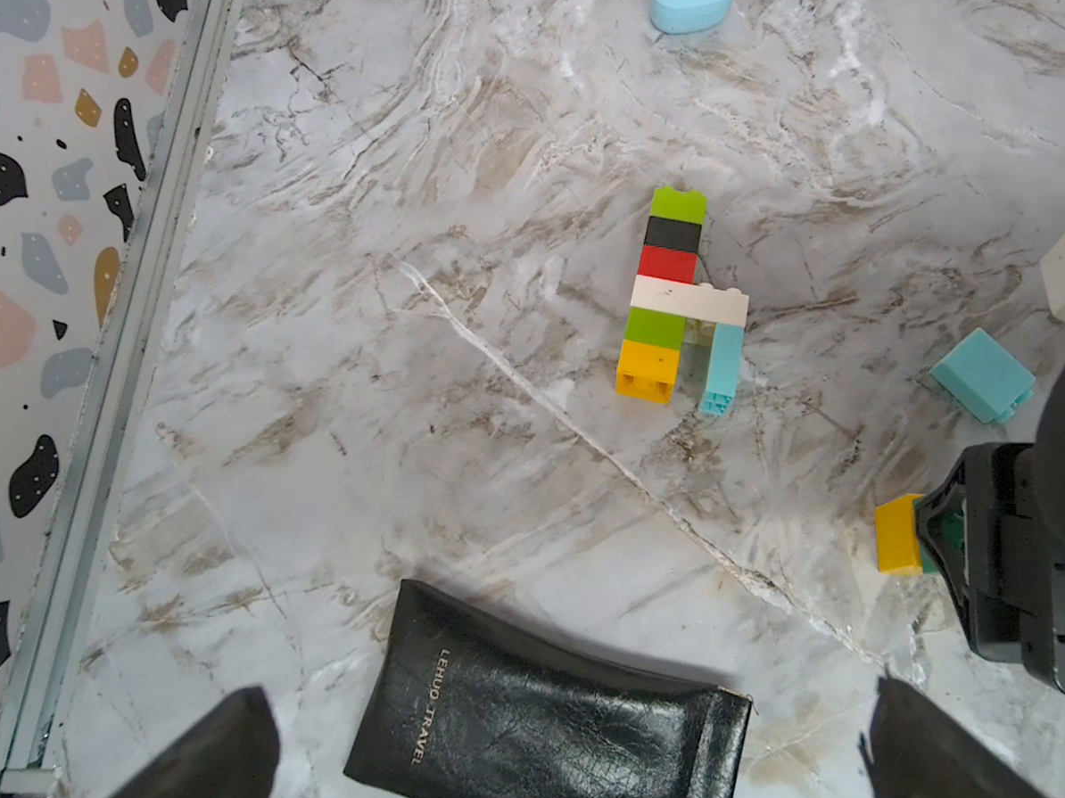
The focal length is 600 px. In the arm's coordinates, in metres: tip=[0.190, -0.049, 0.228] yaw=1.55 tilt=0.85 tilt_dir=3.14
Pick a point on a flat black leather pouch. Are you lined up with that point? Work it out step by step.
Flat black leather pouch: pixel (549, 762)
Where the gripper would land if lowered vertically: (579, 658)
Error right in the picture: about -0.014 m
Error up in the picture: about -0.041 m
Picture right, in the arm's axes = (cos(yaw), sin(yaw)) = (cos(1.55), sin(1.55)) = (0.021, 1.000)
Picture up, in the arm's axes = (-sin(yaw), cos(yaw)) = (-1.000, 0.021)
Move = error right * picture right + error up * picture up = -0.014 * (0.021, 1.000) + (-0.041) * (-1.000, 0.021) = (0.041, -0.015) m
New position = tip + move = (0.190, -0.049) + (0.041, -0.015) = (0.231, -0.064) m
Distance to move = sqrt(0.041^2 + (-0.015)^2) = 0.044 m
Lined up (within 0.02 m)? 0.044 >= 0.02, so no
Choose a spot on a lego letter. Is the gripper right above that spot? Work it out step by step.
Lego letter: pixel (675, 300)
Where the gripper would land if lowered vertically: (579, 658)
Error right in the picture: about 0.055 m
Error up in the picture: about 0.172 m
Picture right, in the arm's axes = (cos(yaw), sin(yaw)) = (cos(1.55), sin(1.55)) = (0.021, 1.000)
Picture up, in the arm's axes = (-sin(yaw), cos(yaw)) = (-1.000, 0.021)
Move = error right * picture right + error up * picture up = 0.055 * (0.021, 1.000) + 0.172 * (-1.000, 0.021) = (-0.171, 0.059) m
New position = tip + move = (0.190, -0.049) + (-0.171, 0.059) = (0.019, 0.010) m
Distance to move = sqrt((-0.171)^2 + 0.059^2) = 0.181 m
Lined up (within 0.02 m)? 0.181 >= 0.02, so no
